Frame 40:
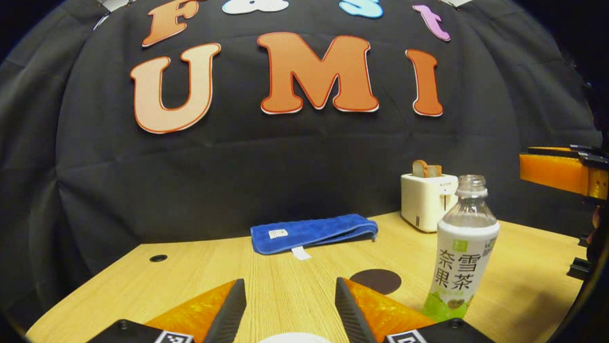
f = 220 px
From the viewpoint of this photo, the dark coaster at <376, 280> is 35.2 centimetres away.
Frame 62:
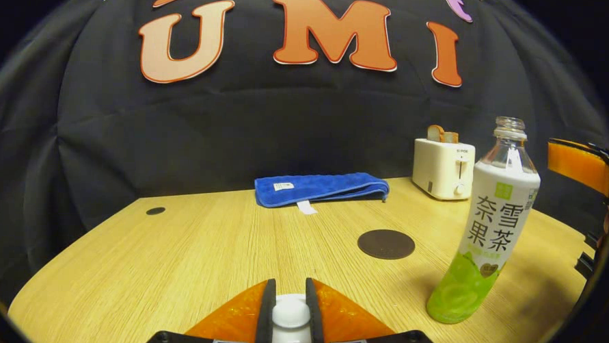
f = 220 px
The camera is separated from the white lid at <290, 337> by 7.6 centimetres.
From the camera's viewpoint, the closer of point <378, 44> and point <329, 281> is point <329, 281>.
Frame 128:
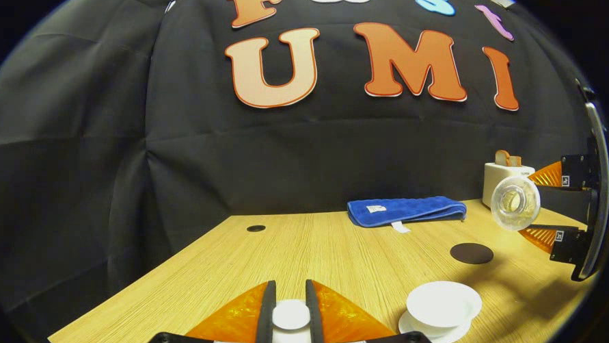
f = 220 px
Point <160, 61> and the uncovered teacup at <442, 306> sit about 105.0 centimetres from each other.
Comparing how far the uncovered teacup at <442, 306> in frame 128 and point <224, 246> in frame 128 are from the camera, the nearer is the uncovered teacup at <442, 306> in frame 128.
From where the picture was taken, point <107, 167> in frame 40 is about 50.4 centimetres away.
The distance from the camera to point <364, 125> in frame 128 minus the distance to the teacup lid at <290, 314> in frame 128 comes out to 57.1 centimetres.
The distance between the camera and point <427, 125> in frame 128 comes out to 63.0 centimetres.
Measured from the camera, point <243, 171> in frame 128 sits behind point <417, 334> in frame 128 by 67.3 centimetres.
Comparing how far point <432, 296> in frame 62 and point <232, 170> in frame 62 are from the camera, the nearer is point <432, 296> in frame 62.
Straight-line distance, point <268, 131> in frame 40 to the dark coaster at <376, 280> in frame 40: 52.4 centimetres.
